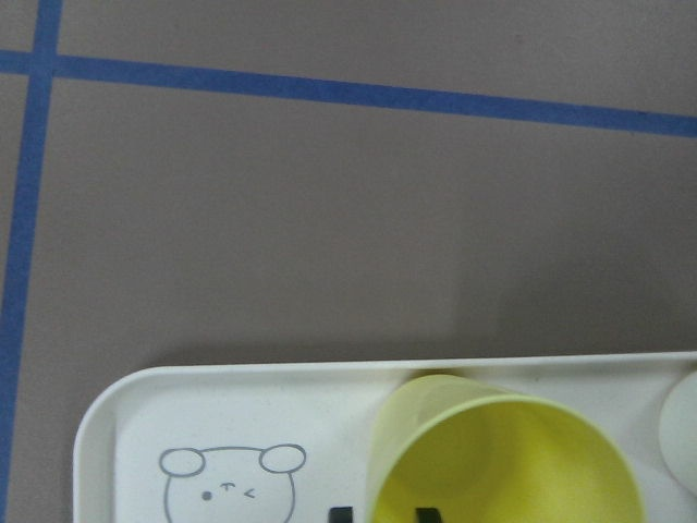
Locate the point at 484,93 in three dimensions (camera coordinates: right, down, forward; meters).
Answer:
(0.060, -0.076, 0.224)

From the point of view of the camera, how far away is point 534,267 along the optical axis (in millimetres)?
223

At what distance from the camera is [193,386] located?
20.7 centimetres

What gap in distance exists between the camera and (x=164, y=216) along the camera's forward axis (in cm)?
21.3

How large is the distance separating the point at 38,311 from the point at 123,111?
0.09 metres

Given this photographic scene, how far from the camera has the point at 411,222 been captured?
0.721 ft

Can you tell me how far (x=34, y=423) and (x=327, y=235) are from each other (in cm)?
14.2

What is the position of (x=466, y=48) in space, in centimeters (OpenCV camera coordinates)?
(5.2, -9.6, 22.4)

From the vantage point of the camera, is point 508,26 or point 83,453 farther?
point 508,26

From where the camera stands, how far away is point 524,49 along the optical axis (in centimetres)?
22.6

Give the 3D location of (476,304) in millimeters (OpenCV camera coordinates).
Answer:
(55, 17, 220)

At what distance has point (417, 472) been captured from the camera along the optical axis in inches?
8.32

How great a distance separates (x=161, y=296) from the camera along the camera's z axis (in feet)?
0.69

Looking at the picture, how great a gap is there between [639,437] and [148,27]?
0.28 meters

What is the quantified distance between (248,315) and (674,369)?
187 mm

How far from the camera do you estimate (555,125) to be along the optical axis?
22.6 centimetres

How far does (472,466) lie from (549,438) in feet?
0.12

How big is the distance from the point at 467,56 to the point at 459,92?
0.055ft

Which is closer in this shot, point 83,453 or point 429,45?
point 83,453

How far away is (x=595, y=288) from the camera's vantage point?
0.22m
